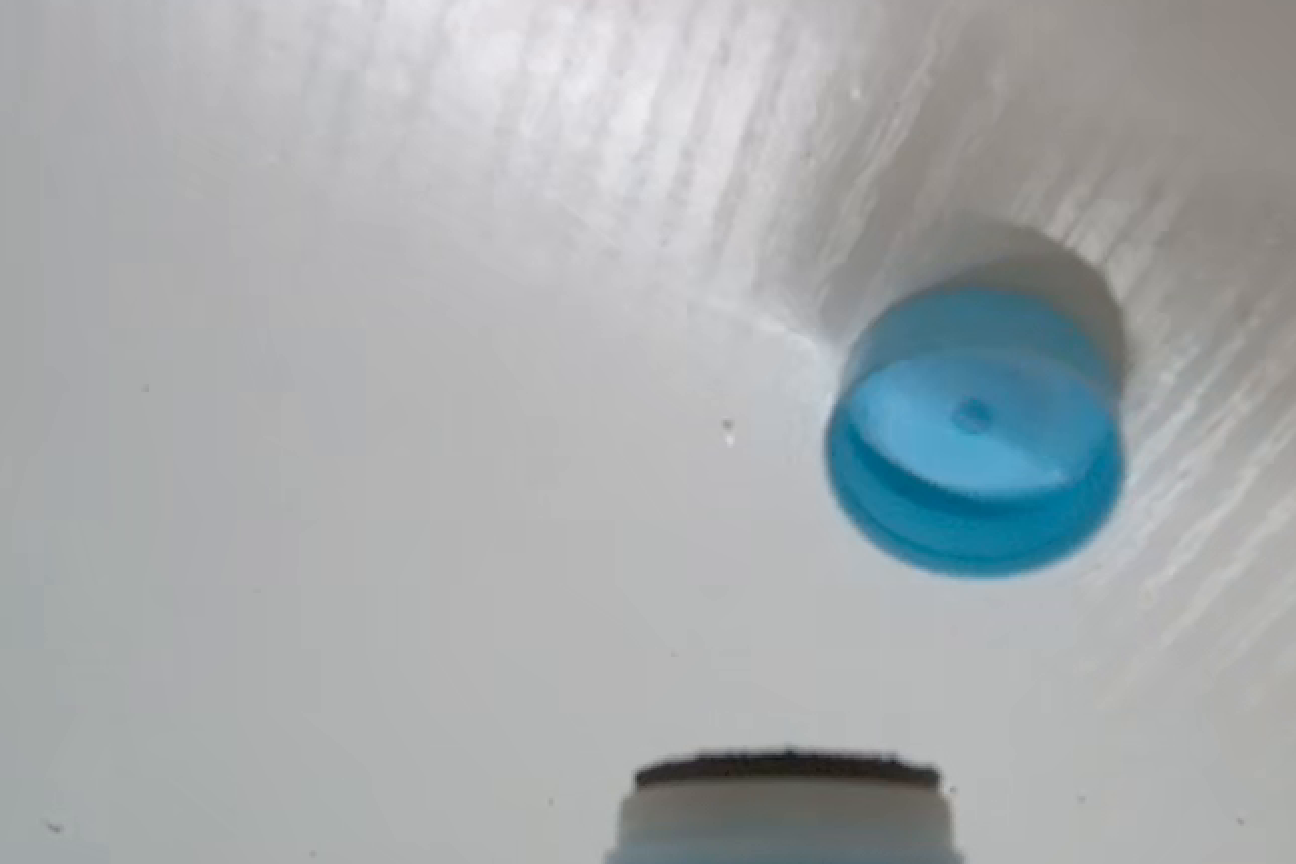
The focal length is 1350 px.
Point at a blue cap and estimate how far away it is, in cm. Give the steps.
Pixel: (973, 416)
Edge pixels: (828, 430), (1120, 430)
Span in the image = 1120 - 828 = 292 px
True span: about 2.5 cm
Depth = focal length * true span / span in the image = 1350 * 2.5 / 292 = 11.6 cm
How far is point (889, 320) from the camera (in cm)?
11.5
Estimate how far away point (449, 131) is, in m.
0.109
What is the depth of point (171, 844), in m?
0.186
